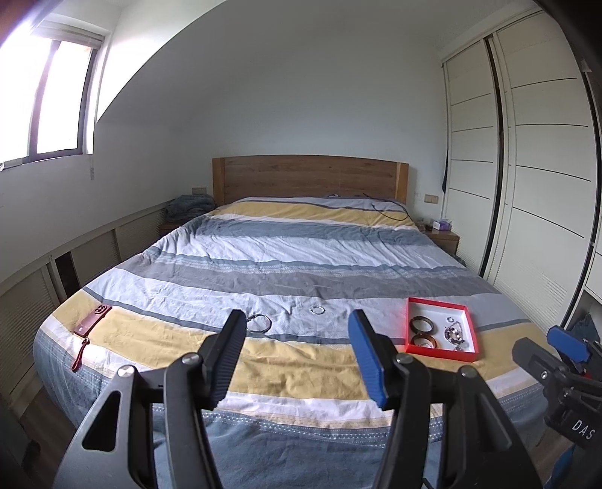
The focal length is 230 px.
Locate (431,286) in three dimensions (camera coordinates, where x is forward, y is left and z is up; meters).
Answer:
(0.755, -0.498, -0.123)

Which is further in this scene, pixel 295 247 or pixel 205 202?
pixel 205 202

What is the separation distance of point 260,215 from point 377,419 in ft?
5.055

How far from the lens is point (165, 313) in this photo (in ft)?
1.912

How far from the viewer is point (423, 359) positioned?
0.447 meters

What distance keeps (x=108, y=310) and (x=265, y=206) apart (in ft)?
4.527

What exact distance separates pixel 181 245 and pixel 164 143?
139.0 centimetres

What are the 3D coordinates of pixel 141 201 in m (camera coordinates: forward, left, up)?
(1.612, 1.334, 0.448)

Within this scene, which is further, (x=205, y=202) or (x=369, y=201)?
(x=205, y=202)

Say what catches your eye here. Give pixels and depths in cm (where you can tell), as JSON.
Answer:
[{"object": "wooden headboard", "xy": [310, 176], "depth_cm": 202.7}, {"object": "small silver ring", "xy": [316, 310]}, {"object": "red-rimmed white tray", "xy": [464, 309], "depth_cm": 56.4}, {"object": "thin hoop bracelet", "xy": [259, 323]}, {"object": "brown leather strap case", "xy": [92, 325]}]

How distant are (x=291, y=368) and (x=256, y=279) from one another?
426mm

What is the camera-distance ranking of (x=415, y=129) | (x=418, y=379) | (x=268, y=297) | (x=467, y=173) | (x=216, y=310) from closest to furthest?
(x=418, y=379) < (x=216, y=310) < (x=268, y=297) < (x=467, y=173) < (x=415, y=129)

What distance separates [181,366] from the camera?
6.9cm

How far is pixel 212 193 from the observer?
2177 mm

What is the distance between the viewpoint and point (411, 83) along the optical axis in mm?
1660

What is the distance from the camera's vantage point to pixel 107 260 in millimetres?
1283

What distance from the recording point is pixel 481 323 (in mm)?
525

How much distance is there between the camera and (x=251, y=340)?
1.740ft
